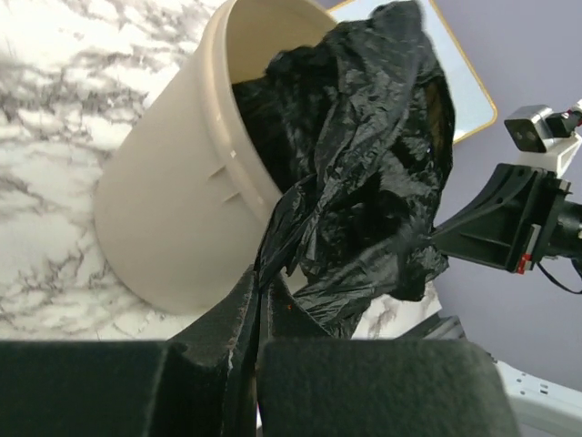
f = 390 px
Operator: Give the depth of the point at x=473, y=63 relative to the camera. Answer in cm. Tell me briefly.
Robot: The point at x=473, y=63 sits 83.0 cm from the camera.
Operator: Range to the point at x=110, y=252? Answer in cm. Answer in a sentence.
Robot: The distance from the camera to the point at x=110, y=252 is 36.3 cm.
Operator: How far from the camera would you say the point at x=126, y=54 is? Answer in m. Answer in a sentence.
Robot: The camera sees the point at x=126, y=54 at a depth of 0.488 m.
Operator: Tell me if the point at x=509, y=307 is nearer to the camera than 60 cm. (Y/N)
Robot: N
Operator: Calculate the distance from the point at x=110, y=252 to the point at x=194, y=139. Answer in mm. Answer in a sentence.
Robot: The vector from the point at x=110, y=252 to the point at x=194, y=139 has a length of 187 mm.
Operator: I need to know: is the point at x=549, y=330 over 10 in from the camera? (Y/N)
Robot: Y
